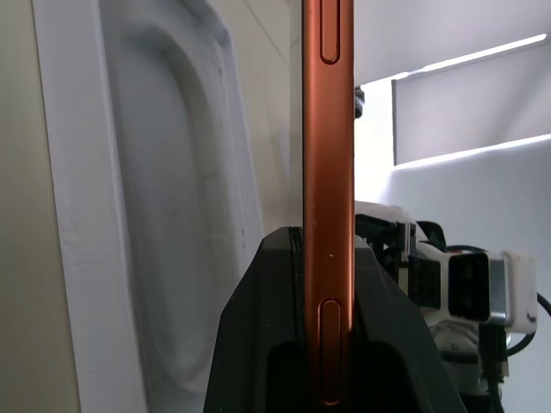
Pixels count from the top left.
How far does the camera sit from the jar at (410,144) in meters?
No jar in view, so I can't say.

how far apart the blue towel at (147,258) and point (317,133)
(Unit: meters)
I can't spot any blue towel.

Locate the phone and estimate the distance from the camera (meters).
(326,172), 0.061 metres

